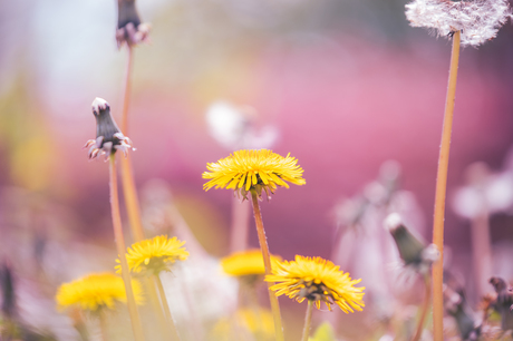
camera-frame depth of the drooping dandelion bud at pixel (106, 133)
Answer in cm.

19.7 centimetres.

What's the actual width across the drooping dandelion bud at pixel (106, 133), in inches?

0.6 inches.

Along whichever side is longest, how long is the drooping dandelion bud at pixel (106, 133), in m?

0.022 metres.

